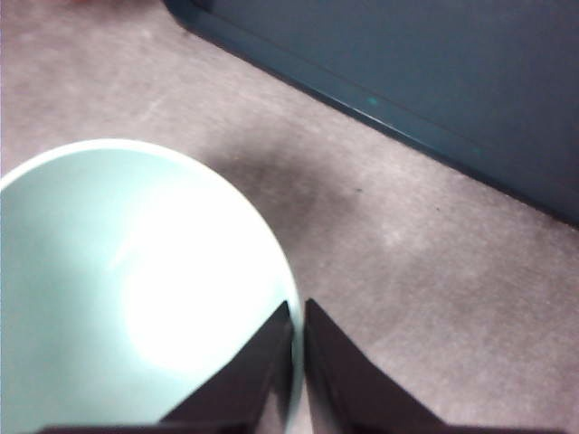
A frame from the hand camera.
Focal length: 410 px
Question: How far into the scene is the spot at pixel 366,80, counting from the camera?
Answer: 186 mm

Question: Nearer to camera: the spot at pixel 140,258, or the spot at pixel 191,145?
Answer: the spot at pixel 140,258

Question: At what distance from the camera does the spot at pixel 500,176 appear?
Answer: 168 mm

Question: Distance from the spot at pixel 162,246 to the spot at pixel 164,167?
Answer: 47 mm

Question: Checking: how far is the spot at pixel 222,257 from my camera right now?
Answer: 162 mm

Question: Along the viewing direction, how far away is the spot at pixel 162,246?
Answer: 166 mm

